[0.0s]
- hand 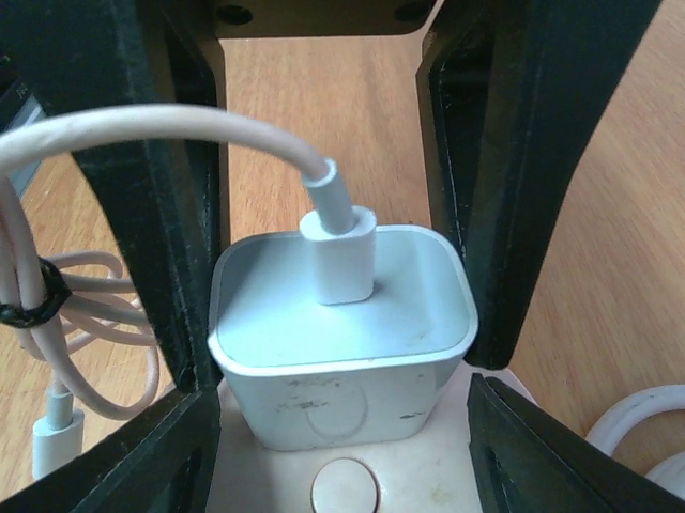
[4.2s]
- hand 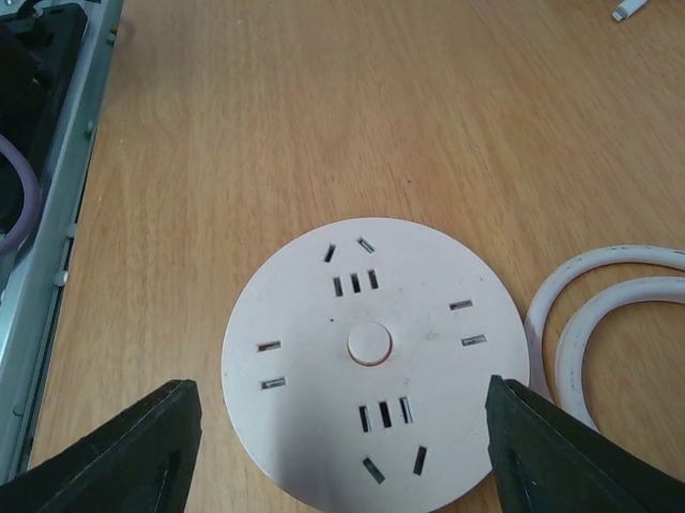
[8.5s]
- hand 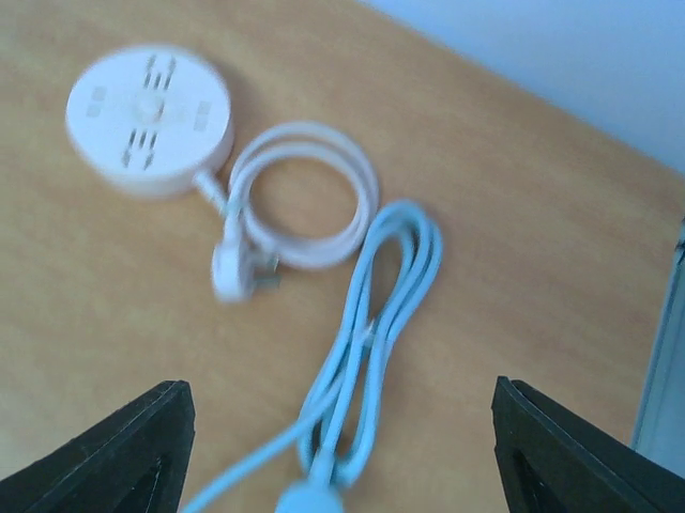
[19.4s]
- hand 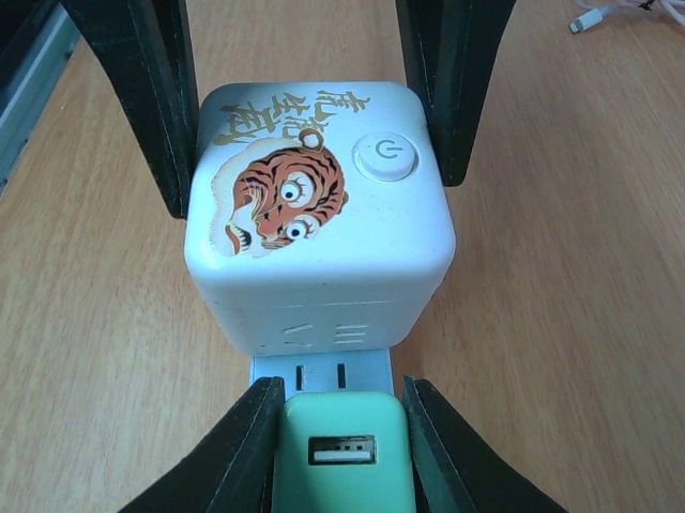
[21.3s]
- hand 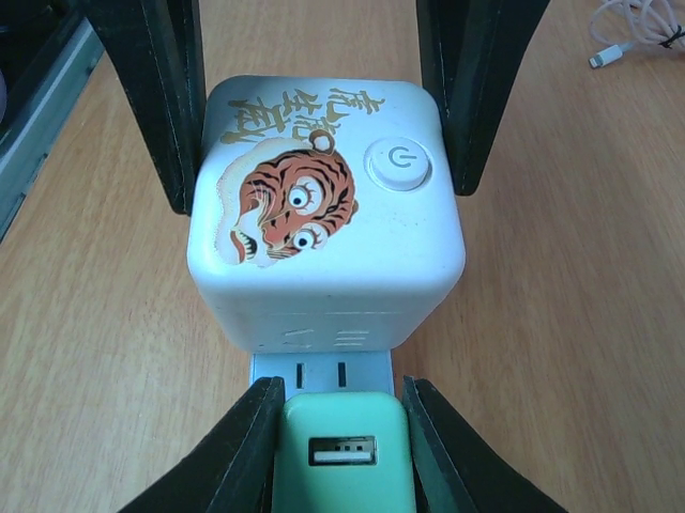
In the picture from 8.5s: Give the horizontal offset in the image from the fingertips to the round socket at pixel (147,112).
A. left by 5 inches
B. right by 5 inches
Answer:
A
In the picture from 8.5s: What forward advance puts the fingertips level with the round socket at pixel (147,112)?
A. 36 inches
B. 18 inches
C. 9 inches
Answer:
C
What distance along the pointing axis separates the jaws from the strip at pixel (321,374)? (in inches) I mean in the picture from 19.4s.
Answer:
1 inch
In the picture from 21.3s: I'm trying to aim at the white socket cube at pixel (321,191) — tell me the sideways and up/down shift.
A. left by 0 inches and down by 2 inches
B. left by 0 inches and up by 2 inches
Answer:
B
